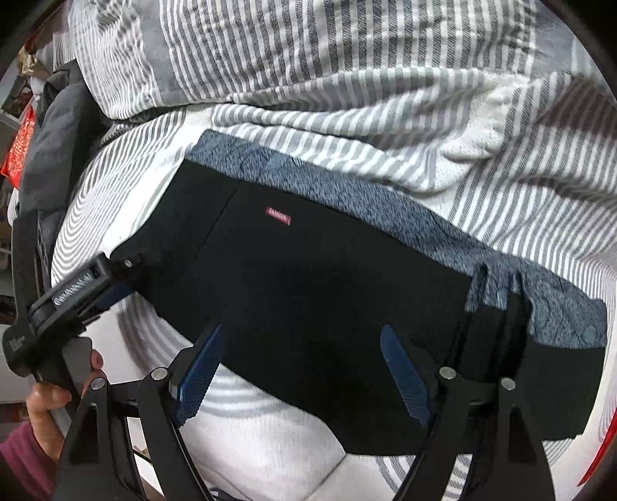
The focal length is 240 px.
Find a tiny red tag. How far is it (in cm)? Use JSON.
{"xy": [277, 215], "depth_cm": 19.1}
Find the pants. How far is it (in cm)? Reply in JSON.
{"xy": [327, 308], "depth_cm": 18.4}
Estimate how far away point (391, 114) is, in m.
0.179
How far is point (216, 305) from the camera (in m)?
0.193
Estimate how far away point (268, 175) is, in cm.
19.5
